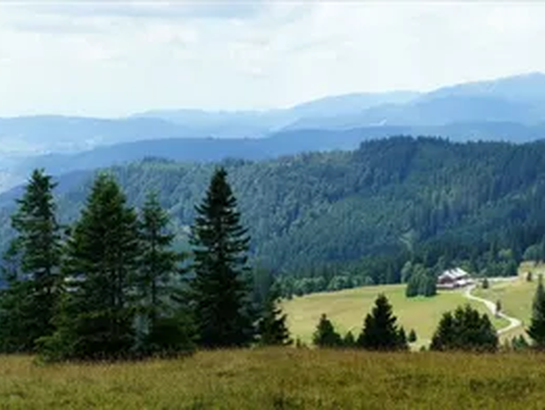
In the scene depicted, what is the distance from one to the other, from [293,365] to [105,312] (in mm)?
7581

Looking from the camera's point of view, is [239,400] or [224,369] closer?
[239,400]

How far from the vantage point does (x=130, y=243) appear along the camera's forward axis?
2826 centimetres

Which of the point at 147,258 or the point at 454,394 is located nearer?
the point at 454,394

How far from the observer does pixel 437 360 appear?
2114cm

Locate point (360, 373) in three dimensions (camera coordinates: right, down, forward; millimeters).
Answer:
(2012, 3865, 19118)

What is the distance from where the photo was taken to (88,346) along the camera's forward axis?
25.9 metres

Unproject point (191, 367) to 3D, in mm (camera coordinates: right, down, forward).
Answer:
(-2175, 4308, 22117)

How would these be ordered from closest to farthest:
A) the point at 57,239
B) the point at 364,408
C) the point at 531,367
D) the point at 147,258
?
1. the point at 364,408
2. the point at 531,367
3. the point at 147,258
4. the point at 57,239

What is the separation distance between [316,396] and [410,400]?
6.08 feet

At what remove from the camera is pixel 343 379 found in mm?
18413

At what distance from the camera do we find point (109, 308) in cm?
2609

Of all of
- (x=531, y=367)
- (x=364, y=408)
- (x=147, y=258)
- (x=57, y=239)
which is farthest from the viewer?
(x=57, y=239)

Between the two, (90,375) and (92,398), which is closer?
(92,398)

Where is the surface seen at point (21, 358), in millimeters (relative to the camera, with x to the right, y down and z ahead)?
(-8703, 5324, 28793)

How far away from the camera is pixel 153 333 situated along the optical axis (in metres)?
26.6

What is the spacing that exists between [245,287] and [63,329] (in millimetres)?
17341

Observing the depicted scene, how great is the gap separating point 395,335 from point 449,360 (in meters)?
46.8

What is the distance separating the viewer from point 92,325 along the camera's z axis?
2588 centimetres

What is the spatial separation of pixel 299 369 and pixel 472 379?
4.17m

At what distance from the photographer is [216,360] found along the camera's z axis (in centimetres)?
2321

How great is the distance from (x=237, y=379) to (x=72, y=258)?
1171 cm

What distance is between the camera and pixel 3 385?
1827cm
